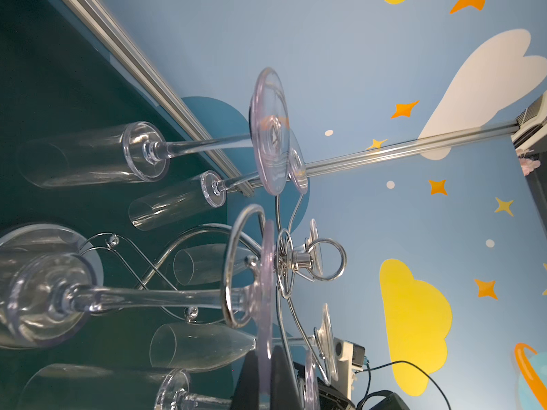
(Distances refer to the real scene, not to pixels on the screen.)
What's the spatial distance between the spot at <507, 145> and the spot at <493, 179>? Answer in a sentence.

I get 0.107 metres.

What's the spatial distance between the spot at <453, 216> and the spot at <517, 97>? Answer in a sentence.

I get 0.303 metres.

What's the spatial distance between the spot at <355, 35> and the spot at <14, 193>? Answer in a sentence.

I get 0.564 metres.

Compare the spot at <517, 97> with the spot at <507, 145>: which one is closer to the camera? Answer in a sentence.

It's the spot at <517, 97>.

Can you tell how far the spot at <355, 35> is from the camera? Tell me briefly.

0.454 metres.

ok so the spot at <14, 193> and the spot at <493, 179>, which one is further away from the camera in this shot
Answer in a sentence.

My answer is the spot at <493, 179>.

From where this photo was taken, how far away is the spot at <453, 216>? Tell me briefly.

Somewhere near 0.718 metres.

